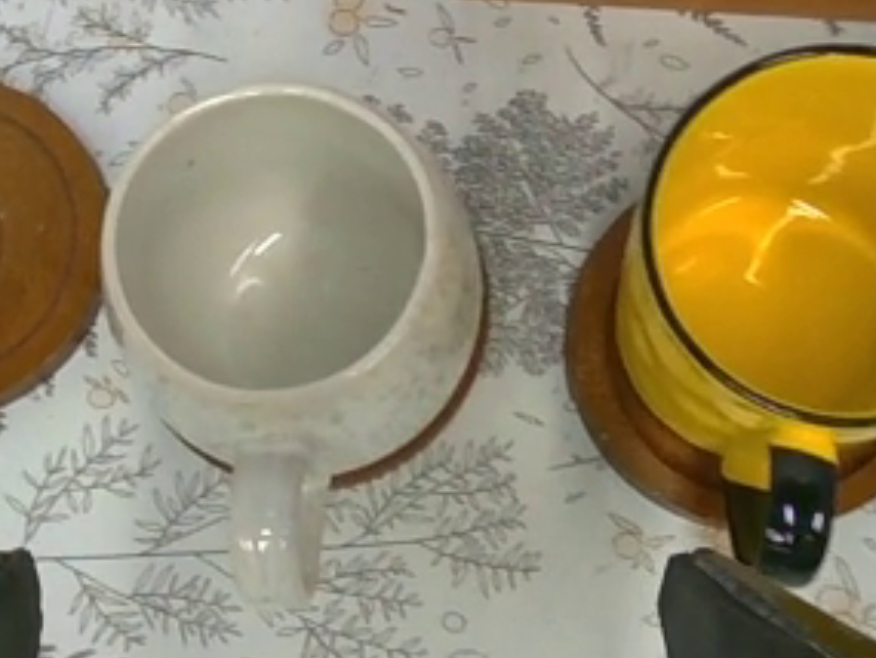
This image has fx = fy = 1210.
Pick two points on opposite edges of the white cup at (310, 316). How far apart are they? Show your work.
Real size: about 9.6 cm
Edges: (206, 104), (381, 459)
Apparent size = sqrt((381 - 206)^2 + (459 - 104)^2) = 396 px
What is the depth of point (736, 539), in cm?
29.9
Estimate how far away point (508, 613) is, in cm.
35.0
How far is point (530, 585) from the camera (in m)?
0.35
